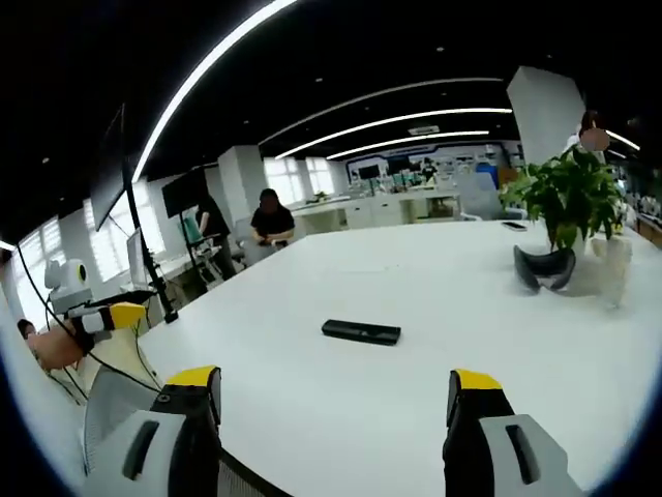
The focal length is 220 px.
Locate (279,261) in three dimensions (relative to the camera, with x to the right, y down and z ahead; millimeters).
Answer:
(-238, -11, 976)

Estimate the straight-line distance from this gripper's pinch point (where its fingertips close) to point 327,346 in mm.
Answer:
263

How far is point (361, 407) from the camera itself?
0.780 ft

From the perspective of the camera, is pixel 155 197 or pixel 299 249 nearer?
pixel 299 249

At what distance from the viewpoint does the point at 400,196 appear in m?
2.418

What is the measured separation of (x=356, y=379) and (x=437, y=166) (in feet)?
16.789

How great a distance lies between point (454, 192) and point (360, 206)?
119.2 centimetres

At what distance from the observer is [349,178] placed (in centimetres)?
526.0

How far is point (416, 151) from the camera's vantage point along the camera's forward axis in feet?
14.799

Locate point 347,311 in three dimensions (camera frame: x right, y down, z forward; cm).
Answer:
(3.3, 10.4, 47.2)

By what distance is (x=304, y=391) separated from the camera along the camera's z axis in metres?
0.282

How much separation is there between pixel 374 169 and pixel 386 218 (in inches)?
105.61

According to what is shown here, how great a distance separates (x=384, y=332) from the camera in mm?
356

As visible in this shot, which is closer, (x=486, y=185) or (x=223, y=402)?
(x=223, y=402)

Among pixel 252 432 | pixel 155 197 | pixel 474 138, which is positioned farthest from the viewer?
pixel 474 138

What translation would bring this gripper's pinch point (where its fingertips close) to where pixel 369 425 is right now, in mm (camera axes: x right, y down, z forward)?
(34, 139, 81)

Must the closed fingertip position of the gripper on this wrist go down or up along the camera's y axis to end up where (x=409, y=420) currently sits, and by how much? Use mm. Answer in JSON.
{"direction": "down", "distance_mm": 131}

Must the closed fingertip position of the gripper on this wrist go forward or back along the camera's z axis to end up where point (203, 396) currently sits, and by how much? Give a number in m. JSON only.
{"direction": "back", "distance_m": 0.058}

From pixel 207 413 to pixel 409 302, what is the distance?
0.435 metres

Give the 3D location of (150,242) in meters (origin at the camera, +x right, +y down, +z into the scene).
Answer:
(-2.842, -0.332, 2.530)

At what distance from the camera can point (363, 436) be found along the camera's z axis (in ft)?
0.639

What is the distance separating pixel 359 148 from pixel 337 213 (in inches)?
85.85

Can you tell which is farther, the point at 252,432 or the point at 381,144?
the point at 381,144

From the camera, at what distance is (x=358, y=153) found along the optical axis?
16.156 ft

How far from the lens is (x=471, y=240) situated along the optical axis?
683mm

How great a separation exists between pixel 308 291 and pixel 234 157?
11.390 feet

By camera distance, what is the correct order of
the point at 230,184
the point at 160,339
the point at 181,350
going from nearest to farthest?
1. the point at 181,350
2. the point at 160,339
3. the point at 230,184
